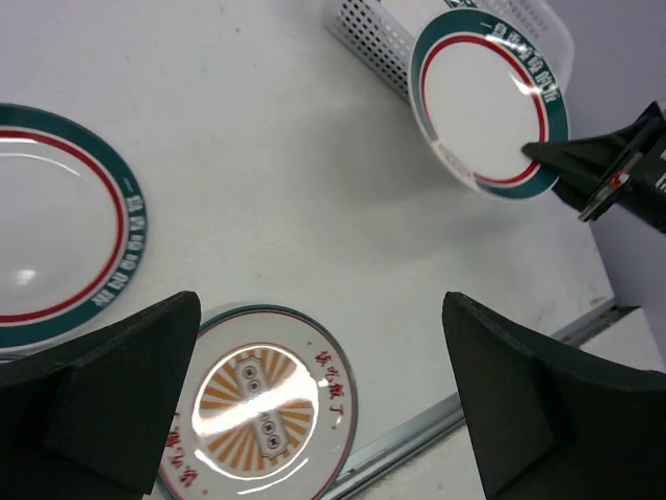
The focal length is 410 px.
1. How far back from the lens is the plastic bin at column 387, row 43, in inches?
It's roughly 18.1 in from the lens.
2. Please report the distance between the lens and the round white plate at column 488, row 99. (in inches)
Roughly 16.0 in.
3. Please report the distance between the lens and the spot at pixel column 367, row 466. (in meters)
Depth: 0.426 m.
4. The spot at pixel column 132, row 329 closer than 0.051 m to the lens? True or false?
false
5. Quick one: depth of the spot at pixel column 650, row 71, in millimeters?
The spot at pixel column 650, row 71 sits about 607 mm away.
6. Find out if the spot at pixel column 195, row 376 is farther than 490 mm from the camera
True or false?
false
